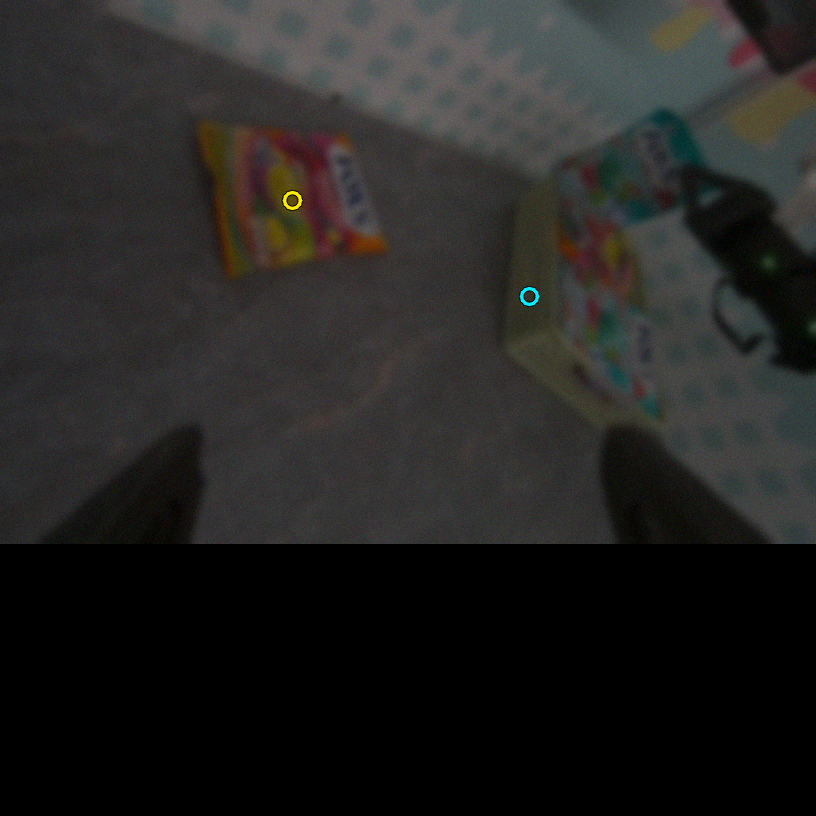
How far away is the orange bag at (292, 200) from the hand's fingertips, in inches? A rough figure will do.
Approximately 12 in.
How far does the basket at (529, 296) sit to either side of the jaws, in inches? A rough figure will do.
6 in to the right.
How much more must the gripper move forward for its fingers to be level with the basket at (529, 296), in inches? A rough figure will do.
Approximately 14 in.
